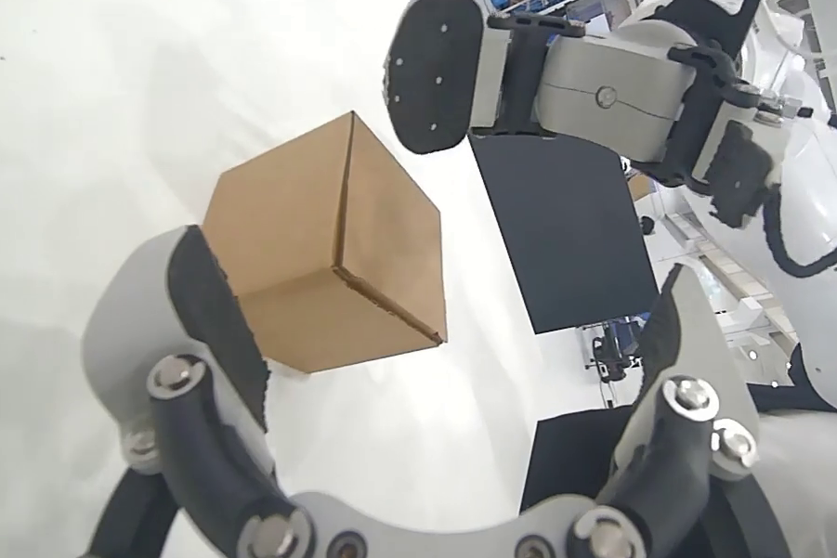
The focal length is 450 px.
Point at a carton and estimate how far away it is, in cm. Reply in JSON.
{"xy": [329, 256], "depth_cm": 14.7}
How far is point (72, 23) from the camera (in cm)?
16.9
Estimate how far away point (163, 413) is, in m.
0.069
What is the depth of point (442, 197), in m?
0.499
